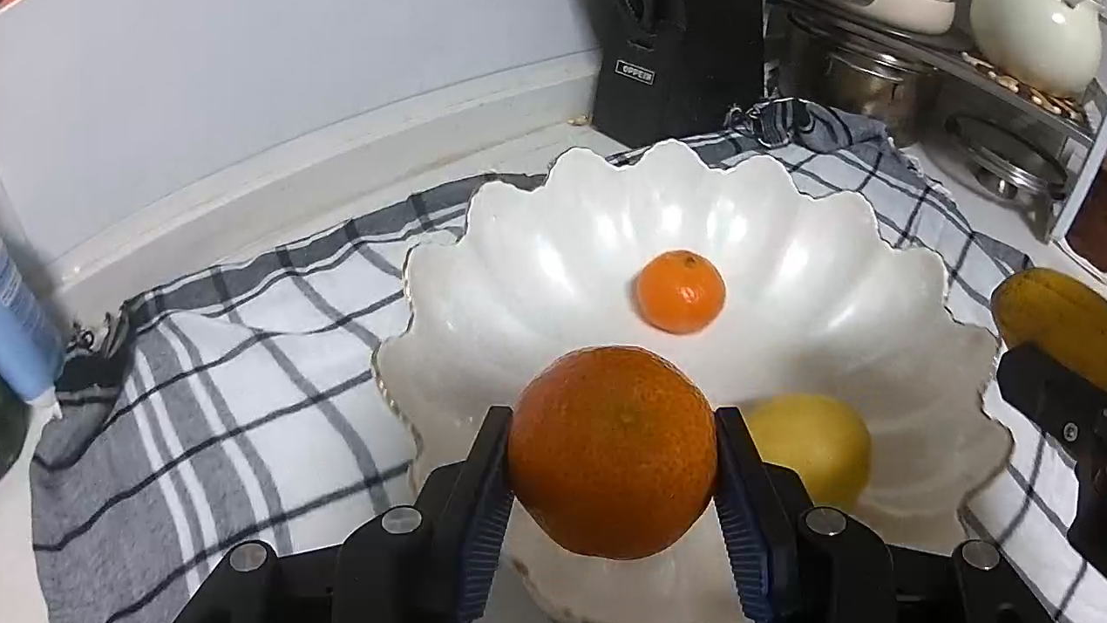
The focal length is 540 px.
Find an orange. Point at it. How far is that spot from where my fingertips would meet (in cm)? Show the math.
Where the fingertips would meet: at (611, 423), depth ~ 13.1 cm
Orange: at (611, 441), depth ~ 9.4 cm
Ahead = object depth - fingertip depth = 9.4 - 13.1 = -3.7 cm
Right of the fingertips ~ 0.0 cm
Down from the fingertips ~ -0.7 cm
Total distance = sqrt(ahead**2 + right**2 + down**2) = sqrt((-3.7)**2 + 0.0**2 + (-0.7)**2) = 3.8 cm
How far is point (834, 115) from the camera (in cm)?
48.5
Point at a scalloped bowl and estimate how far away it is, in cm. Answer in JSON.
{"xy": [829, 311], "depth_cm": 30.3}
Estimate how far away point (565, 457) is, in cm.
9.4
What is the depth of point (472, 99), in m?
0.424
